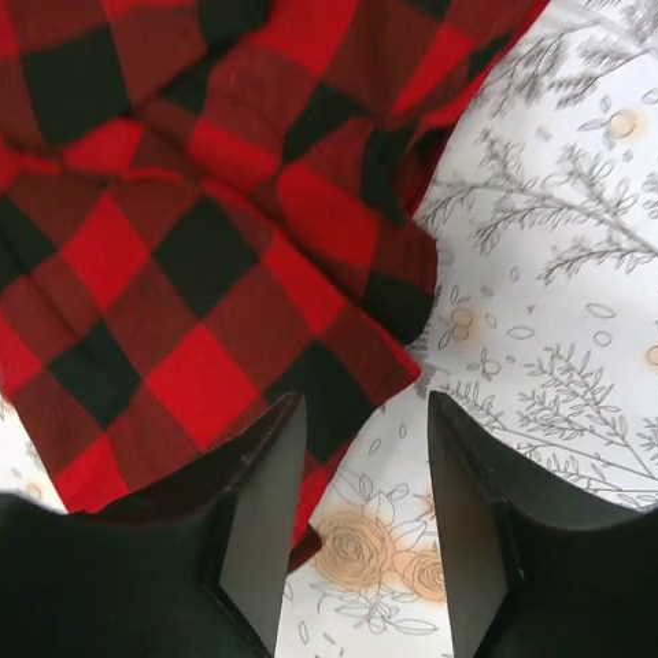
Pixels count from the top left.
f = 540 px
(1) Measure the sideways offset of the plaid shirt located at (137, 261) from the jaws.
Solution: Left: 10.1 cm
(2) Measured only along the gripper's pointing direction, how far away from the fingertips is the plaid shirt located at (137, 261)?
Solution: Roughly 9.5 cm
